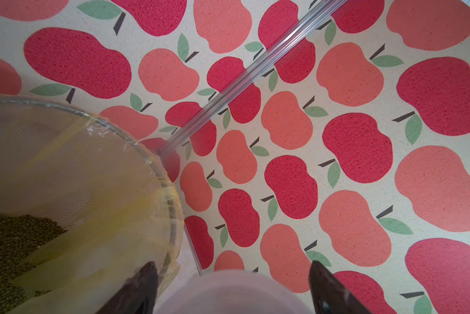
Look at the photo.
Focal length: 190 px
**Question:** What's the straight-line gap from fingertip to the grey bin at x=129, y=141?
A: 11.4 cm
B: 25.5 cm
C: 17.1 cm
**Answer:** B

